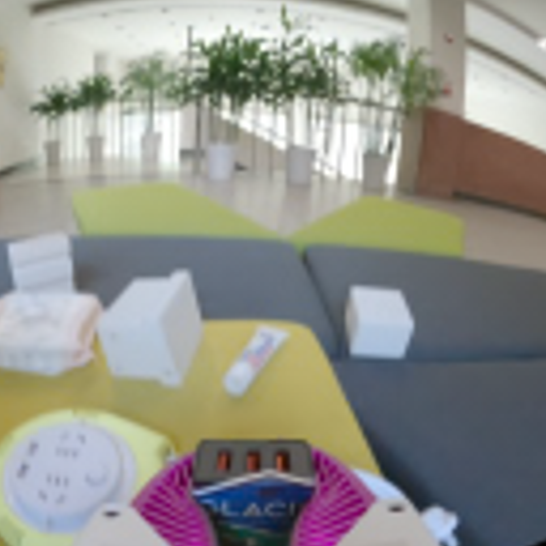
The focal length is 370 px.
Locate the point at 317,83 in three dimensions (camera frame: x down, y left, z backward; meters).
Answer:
(-1.976, -0.494, -3.509)

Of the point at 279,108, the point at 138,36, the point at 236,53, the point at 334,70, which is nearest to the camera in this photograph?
the point at 236,53

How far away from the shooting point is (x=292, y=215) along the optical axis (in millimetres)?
2856

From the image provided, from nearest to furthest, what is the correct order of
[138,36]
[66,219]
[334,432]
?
1. [334,432]
2. [66,219]
3. [138,36]

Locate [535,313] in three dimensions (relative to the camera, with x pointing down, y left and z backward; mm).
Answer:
(74, -563, -643)

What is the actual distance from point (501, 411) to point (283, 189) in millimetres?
3478

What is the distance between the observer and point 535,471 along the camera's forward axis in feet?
0.959

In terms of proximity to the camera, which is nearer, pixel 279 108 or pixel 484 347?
pixel 484 347

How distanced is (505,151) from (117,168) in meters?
5.460

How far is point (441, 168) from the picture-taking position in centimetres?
421.1

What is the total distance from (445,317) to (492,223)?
3.699 m

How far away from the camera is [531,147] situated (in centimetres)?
429.2

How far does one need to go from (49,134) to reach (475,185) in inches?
266.19

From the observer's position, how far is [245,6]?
4.958 m

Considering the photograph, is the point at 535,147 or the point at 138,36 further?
the point at 138,36

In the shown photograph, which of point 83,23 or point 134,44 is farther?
point 134,44

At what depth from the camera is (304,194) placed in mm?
3652

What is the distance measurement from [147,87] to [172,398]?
5.837m

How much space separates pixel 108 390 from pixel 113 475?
144 millimetres

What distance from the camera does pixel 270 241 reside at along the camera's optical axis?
35.27 inches

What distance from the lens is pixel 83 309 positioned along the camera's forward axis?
38.5 centimetres

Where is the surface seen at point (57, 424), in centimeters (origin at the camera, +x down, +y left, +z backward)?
(11.0, 15.8, -22.5)

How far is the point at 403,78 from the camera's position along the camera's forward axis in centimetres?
362.8
